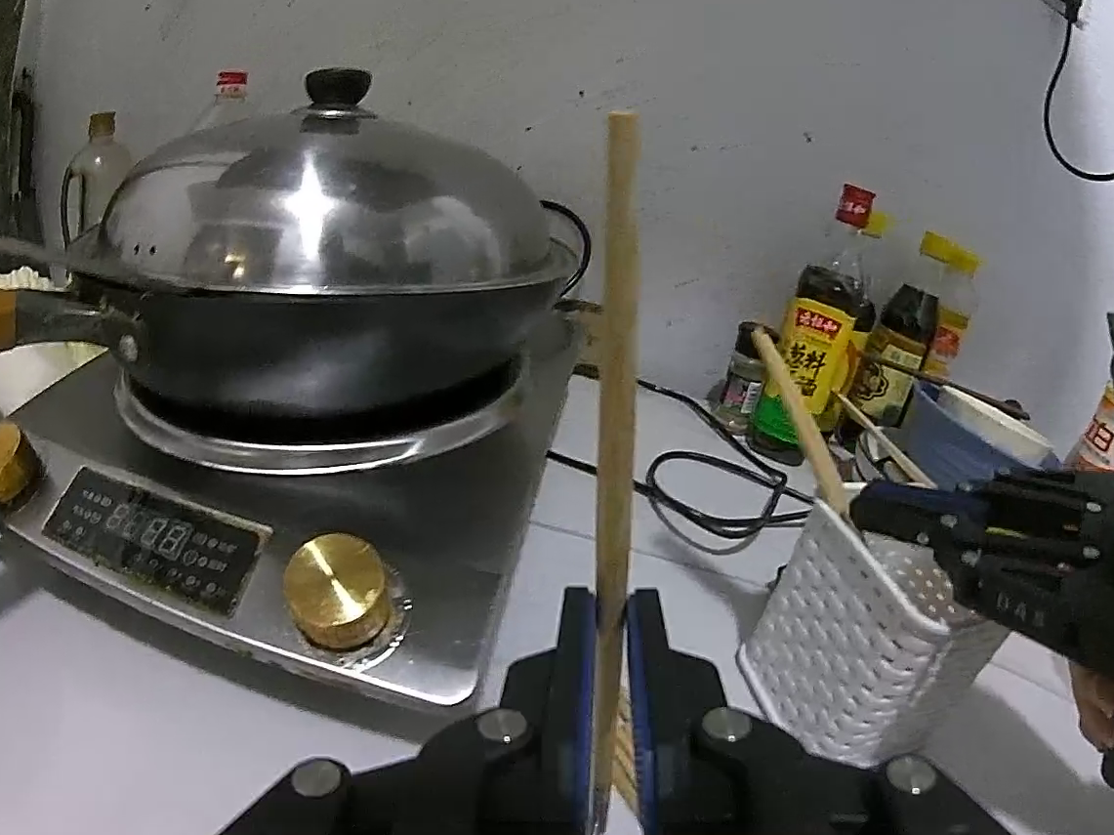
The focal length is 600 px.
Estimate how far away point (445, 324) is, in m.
0.255
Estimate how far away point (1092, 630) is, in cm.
13.9
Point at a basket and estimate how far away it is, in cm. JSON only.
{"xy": [862, 650], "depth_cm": 23.0}
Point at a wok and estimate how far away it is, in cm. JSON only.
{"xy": [270, 355], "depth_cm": 21.9}
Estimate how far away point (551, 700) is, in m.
0.088
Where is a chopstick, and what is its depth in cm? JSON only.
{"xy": [807, 435], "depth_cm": 25.7}
